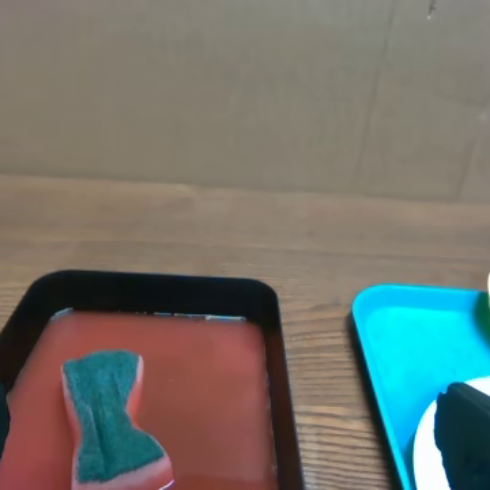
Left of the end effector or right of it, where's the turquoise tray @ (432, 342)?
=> right
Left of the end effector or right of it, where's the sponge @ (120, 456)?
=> left
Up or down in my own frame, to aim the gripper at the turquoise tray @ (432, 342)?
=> down
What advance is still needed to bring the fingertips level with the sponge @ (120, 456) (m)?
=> 0.087
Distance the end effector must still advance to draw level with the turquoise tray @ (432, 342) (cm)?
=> 21.8
